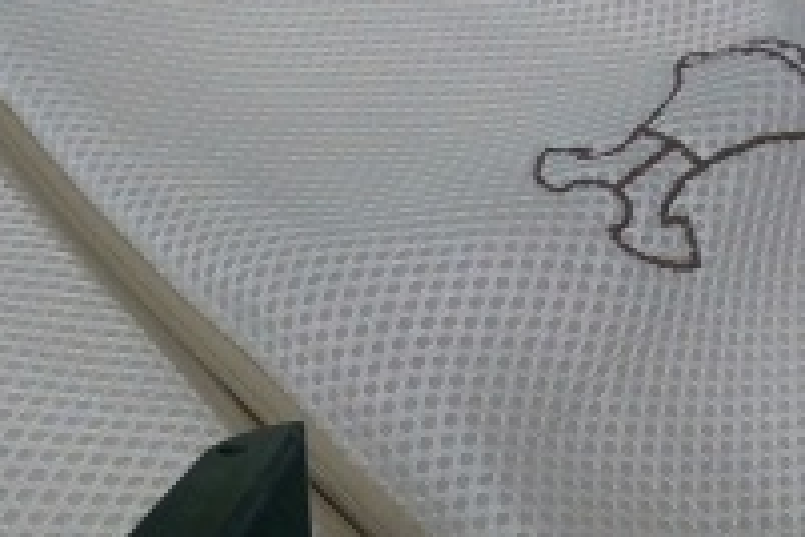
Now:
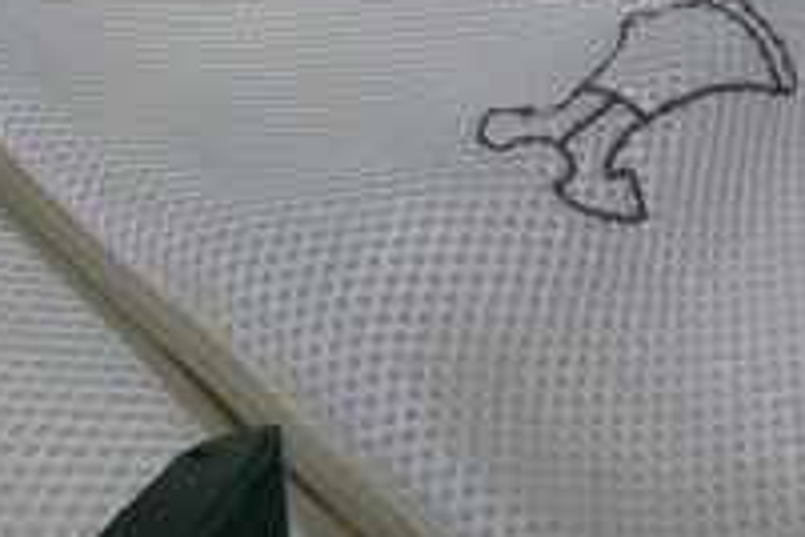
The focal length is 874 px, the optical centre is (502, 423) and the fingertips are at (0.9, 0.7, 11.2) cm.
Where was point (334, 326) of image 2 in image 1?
[391, 366]
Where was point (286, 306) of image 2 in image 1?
[344, 343]
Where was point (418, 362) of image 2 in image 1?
[473, 406]
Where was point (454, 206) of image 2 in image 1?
[512, 248]
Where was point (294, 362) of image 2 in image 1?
[349, 400]
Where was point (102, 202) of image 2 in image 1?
[160, 227]
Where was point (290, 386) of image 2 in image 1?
[345, 423]
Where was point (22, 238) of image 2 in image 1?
[77, 259]
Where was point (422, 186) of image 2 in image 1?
[480, 226]
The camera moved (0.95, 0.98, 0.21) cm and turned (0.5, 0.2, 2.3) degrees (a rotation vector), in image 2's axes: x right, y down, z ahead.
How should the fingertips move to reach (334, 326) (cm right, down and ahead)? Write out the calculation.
Same point in image 1: (391, 366)
Lens distortion: small
Without the rotation = (391, 366) rotated by (-0.5, -0.2, -2.3) degrees = (386, 378)
Shift in x = 386 - 334 = 52 px
Pixels from centre = 386 - 502 = -116 px
Depth = (focal length * move right - pixels from centre * move ahead) / shift = (874 * 0.95 - (-116) * 0.21) / 52 = (830.3 - (-24.36)) / 52 = 854.66 / 52 = 16.4 cm
Right of the camera = (x - centre x) * depth / focal length = (334 - 502) * 16.4 / 874 = -3.2 cm
Down from the camera = (y - centre y) * depth / focal length = (326 - 423) * 16.4 / 874 = -1.8 cm
Offset = (right, down, depth) - fingertips = (-3.2, -1.8, 16.4) - (0.9, 0.7, 11.2) = (-4.1, -2.5, 5.2) cm
Between the fingers? no
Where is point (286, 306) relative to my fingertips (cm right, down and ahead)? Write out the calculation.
Same point in image 1: (344, 343)
Lens distortion: small
Without the rotation = (344, 343) rotated by (-0.5, -0.2, -2.3) degrees = (338, 357)
Shift in x = 338 - 286 = 52 px
Pixels from centre = 338 - 502 = -164 px
Depth = (focal length * move right - pixels from centre * move ahead) / shift = (874 * 0.95 - (-164) * 0.21) / 52 = (830.3 - (-34.44)) / 52 = 864.74 / 52 = 16.6 cm
Right of the camera = (x - centre x) * depth / focal length = (286 - 502) * 16.6 / 874 = -4.1 cm
Down from the camera = (y - centre y) * depth / focal length = (306 - 423) * 16.6 / 874 = -2.2 cm
Offset = (right, down, depth) - fingertips = (-4.1, -2.2, 16.6) - (0.9, 0.7, 11.2) = (-5.0, -2.9, 5.4) cm
Between the fingers? no
